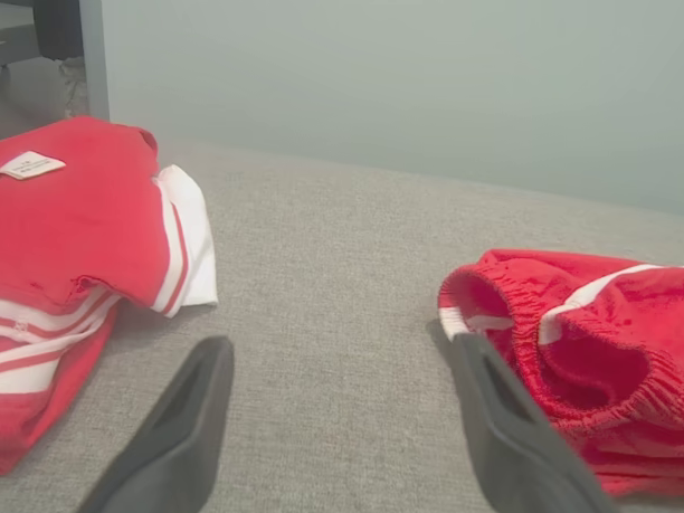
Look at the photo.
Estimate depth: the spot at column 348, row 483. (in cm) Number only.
21.1
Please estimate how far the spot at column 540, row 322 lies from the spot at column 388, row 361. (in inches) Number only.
2.8
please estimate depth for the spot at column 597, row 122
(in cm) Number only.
75.7
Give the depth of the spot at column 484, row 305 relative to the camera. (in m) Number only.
0.271
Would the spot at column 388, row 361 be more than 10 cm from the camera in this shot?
Yes.
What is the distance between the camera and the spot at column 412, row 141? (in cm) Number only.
78.1
